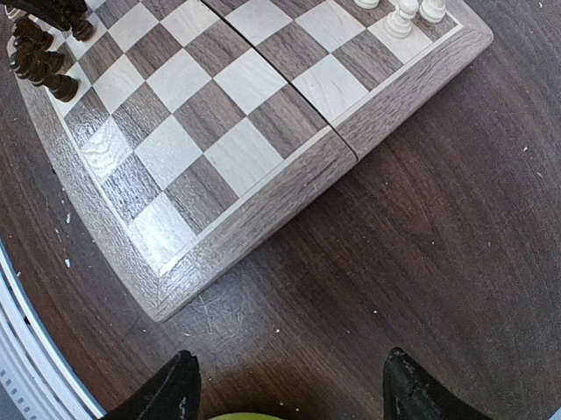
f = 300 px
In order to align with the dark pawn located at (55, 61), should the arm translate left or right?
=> left
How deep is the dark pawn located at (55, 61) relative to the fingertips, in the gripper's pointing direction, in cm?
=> about 11.5 cm
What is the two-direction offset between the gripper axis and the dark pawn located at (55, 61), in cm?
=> left by 16.4 cm / up by 12.2 cm
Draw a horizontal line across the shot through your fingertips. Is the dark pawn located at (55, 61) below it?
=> no
